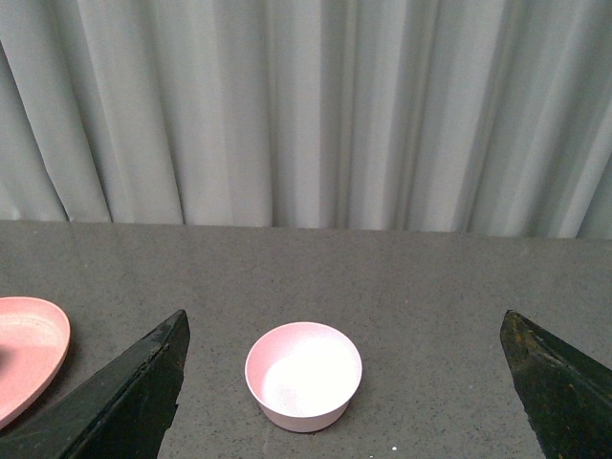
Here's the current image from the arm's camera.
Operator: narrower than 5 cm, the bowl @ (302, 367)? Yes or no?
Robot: no
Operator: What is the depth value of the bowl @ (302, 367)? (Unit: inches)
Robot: 17.6 in
